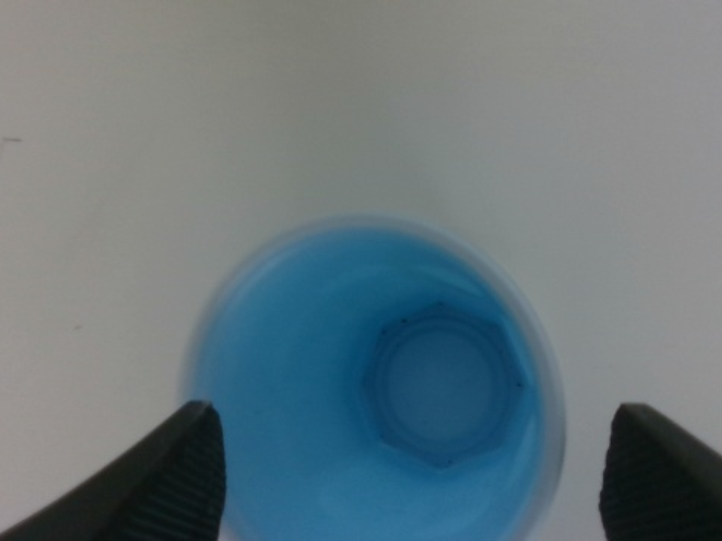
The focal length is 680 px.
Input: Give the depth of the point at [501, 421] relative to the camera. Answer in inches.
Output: Roughly 7.1 inches from the viewpoint.
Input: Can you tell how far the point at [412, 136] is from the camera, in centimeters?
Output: 20.3 centimeters from the camera.
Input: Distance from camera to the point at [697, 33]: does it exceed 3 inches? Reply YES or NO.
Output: YES
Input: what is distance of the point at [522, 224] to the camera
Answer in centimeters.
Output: The camera is 19.0 centimeters from the point at [522, 224].
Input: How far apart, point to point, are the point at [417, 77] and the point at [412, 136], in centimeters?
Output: About 1.8 centimeters, straight-line.
